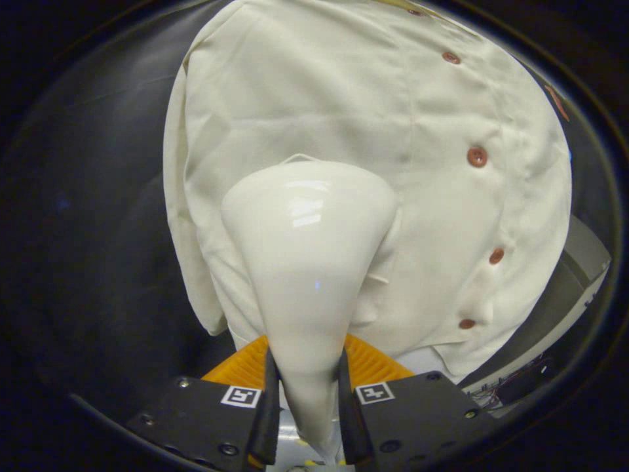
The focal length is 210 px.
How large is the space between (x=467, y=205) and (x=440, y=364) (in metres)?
0.183

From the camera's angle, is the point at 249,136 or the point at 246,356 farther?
the point at 249,136

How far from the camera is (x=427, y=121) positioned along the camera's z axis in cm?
10.7

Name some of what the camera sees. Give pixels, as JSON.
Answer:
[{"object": "shirt", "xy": [343, 117]}, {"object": "garment steamer", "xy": [307, 261]}]

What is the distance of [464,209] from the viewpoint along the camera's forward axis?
4.78 inches

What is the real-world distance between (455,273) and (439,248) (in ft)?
0.093

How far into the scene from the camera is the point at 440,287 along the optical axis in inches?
5.50

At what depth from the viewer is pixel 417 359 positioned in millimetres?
155

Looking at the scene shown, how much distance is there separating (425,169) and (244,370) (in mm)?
176

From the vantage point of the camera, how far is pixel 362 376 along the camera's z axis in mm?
75

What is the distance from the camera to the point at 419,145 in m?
0.117

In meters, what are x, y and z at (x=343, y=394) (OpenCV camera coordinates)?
(0.012, 0.073, 0.060)

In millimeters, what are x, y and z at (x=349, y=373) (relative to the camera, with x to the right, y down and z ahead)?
(17, 75, 79)

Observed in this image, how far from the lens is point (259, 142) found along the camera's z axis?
0.455ft

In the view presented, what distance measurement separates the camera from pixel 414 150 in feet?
0.394

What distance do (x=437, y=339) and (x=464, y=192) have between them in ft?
0.499
